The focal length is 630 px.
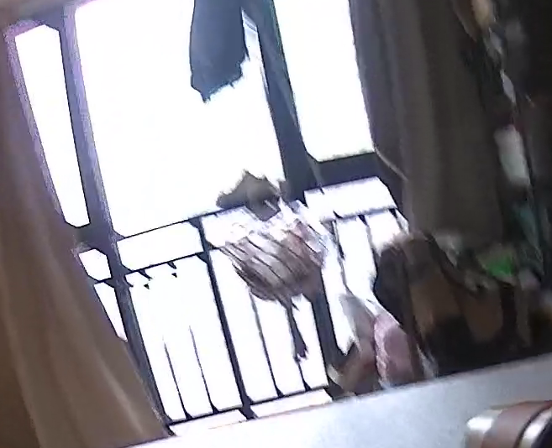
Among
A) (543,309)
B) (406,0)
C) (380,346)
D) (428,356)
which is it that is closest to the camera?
(428,356)

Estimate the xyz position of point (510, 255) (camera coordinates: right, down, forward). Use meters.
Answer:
(0.835, 0.092, 2.151)

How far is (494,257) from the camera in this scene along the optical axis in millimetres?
2188

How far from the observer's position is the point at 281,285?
1.945 metres

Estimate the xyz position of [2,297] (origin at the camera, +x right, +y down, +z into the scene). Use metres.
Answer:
(-1.163, 0.235, 2.476)

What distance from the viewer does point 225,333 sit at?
2.630 metres

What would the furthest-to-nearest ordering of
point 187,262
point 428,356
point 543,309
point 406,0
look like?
point 187,262, point 406,0, point 543,309, point 428,356

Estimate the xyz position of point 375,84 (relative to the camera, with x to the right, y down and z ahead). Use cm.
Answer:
(37.3, -57.1, 245.9)

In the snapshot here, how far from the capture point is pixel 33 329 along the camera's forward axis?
2.535 meters

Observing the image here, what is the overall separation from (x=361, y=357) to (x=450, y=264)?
0.890 metres

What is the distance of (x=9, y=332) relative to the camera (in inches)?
97.32

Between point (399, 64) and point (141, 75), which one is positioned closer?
point (399, 64)

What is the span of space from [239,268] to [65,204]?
109.2 centimetres

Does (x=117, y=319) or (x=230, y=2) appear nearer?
(x=230, y=2)

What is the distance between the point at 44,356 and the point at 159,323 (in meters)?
0.528

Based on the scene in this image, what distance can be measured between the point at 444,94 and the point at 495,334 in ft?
3.881

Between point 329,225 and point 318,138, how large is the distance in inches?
27.55

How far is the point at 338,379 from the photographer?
8.281ft

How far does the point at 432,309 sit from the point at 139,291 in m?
1.492

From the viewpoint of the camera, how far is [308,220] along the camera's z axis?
6.402ft

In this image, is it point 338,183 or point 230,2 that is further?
point 338,183

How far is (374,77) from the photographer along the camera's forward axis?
2462 mm

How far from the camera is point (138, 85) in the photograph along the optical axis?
270.4 cm
